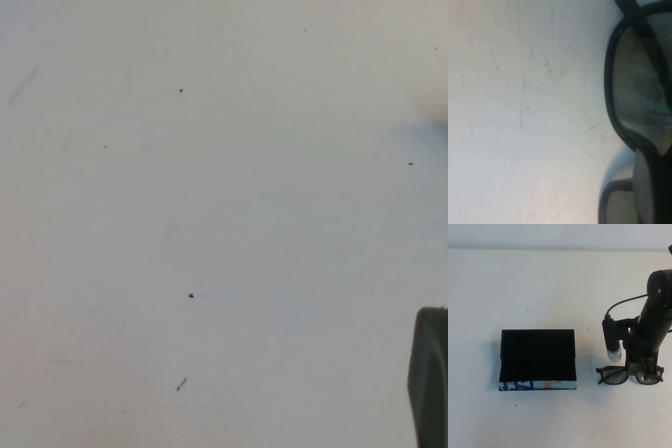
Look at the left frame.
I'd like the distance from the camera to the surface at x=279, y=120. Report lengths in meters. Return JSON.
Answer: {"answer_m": 0.431}
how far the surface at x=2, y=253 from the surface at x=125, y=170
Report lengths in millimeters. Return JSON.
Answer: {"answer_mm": 100}
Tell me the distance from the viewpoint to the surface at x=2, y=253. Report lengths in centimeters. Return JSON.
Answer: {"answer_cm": 36.0}
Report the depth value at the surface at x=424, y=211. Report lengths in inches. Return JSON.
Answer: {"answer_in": 13.5}
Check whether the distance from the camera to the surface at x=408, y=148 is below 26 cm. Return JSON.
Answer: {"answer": false}
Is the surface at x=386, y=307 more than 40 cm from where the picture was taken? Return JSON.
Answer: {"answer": false}
